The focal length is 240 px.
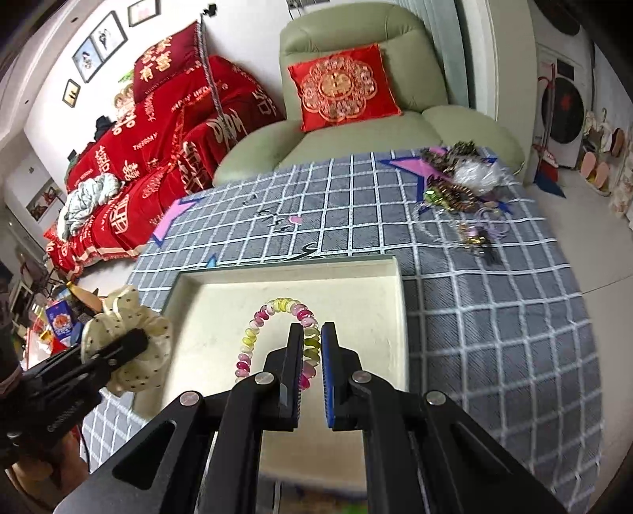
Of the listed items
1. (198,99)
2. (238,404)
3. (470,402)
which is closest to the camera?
(238,404)

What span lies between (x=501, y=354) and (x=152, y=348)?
11.87 inches

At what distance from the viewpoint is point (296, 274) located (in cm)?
27.7

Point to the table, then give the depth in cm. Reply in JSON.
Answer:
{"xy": [494, 316], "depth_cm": 19.1}

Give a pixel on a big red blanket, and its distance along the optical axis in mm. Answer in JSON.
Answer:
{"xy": [158, 118], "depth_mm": 1200}

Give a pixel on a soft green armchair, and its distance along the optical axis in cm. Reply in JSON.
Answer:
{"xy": [356, 91], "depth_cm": 74.5}

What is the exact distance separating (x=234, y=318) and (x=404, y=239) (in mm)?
226

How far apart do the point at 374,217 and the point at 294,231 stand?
0.114 meters

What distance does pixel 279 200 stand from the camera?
40.6cm

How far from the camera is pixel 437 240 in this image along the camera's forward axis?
26.5 centimetres

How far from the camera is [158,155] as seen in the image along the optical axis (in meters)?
1.345

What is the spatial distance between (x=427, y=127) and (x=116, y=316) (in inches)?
36.48

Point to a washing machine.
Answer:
(563, 106)

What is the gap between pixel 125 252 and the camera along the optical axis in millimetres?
1345

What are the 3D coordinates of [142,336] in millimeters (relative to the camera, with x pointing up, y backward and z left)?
(-49, -146, 125)

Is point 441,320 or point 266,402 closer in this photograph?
point 266,402

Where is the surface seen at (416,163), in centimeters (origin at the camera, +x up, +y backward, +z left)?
(18.8, -37.1, -18.7)

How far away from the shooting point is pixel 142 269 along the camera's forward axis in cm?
42.2

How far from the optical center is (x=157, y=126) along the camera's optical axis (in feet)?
4.052

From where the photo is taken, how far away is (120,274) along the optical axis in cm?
147.7

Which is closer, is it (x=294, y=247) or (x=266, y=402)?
(x=266, y=402)
